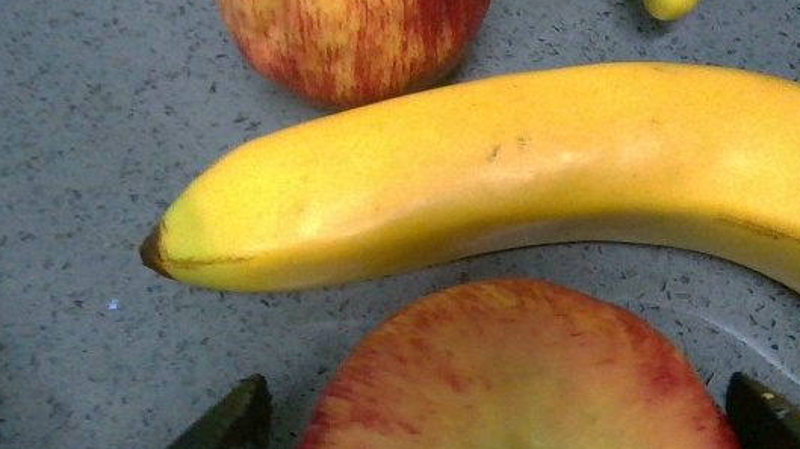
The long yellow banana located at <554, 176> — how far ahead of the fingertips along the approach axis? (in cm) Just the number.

3.1

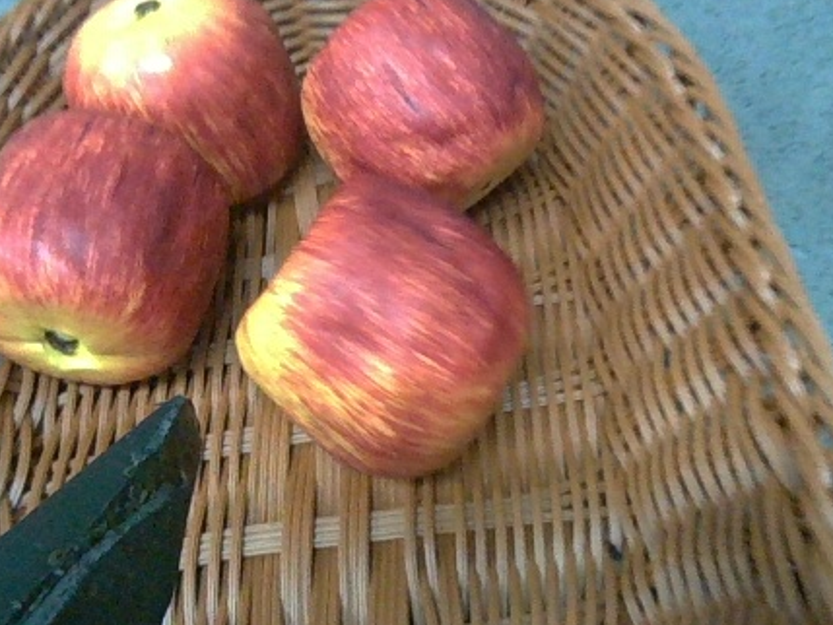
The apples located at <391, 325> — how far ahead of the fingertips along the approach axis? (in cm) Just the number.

6.3

